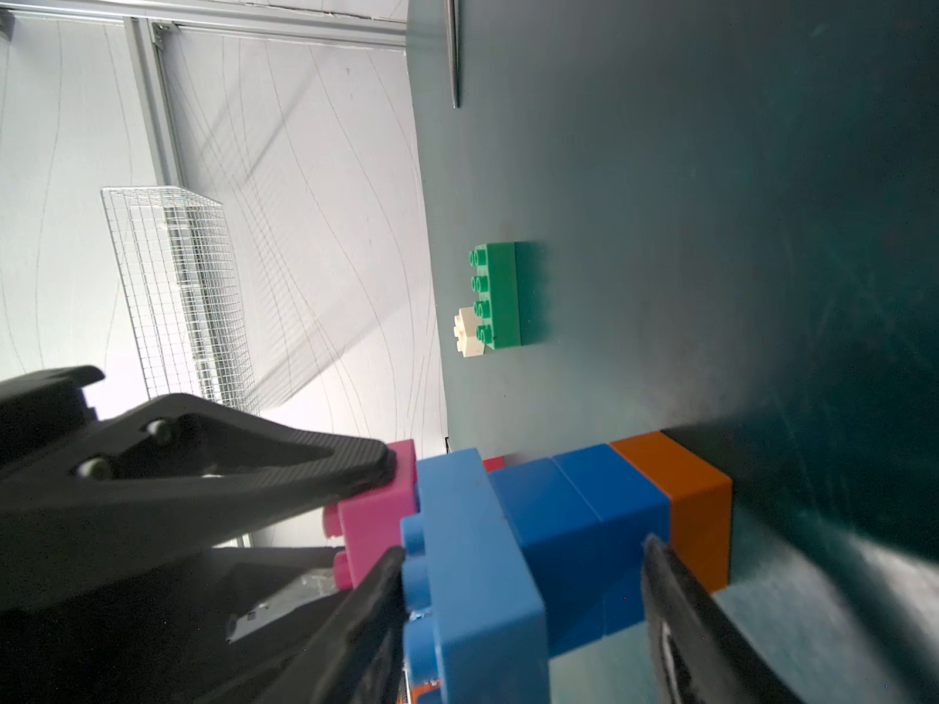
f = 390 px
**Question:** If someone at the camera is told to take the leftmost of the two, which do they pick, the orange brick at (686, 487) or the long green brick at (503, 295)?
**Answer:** The long green brick

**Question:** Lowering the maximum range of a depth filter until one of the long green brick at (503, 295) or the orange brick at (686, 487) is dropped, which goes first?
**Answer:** The long green brick

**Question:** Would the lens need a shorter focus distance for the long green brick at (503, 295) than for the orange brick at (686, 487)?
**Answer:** No

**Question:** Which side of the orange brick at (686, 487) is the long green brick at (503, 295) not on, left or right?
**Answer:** Right

